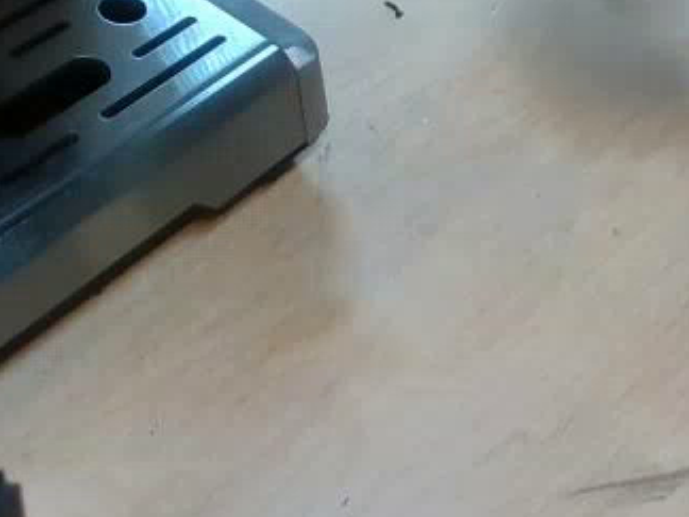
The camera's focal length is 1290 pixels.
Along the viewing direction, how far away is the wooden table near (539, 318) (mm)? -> Roughly 509 mm from the viewpoint.
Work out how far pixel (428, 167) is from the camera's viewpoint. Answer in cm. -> Looks like 56.0 cm.
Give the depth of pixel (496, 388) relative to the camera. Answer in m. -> Around 0.483 m.
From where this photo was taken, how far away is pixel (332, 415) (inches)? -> Maybe 18.4 in.
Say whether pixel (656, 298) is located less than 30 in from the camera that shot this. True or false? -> true
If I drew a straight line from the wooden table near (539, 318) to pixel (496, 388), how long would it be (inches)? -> They're about 1.6 in apart.
